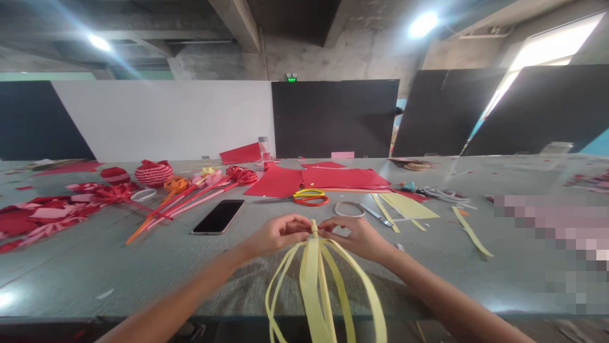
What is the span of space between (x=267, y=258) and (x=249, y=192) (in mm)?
320

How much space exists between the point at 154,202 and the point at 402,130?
1.26 m

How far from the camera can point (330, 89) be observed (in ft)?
3.19

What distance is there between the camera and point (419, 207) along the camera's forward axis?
0.46m

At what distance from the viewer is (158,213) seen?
414 mm

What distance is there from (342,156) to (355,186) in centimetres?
50.1

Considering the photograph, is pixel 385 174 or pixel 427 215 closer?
pixel 427 215

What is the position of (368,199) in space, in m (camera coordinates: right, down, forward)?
(0.206, 0.120, 0.501)

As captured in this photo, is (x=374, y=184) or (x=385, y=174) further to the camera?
(x=385, y=174)

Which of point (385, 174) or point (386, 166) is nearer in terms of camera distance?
point (385, 174)

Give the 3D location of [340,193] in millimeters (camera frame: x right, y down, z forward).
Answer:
(125, 102, 540)

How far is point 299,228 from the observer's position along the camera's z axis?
275 millimetres

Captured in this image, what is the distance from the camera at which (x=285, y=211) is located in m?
0.45

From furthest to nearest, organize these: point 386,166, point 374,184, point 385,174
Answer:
point 386,166 → point 385,174 → point 374,184

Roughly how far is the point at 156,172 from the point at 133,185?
0.14 m

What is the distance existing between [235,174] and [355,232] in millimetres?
553

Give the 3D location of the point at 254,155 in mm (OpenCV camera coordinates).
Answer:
(-317, -135, 976)

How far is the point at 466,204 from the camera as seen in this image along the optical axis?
47.7cm

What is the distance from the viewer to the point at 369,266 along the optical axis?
0.897 ft

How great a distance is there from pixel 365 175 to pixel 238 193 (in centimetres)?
52.7

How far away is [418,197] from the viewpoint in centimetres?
52.0

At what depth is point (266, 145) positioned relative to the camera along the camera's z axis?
3.062ft

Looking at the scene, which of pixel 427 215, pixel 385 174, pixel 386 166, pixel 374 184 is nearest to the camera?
pixel 427 215
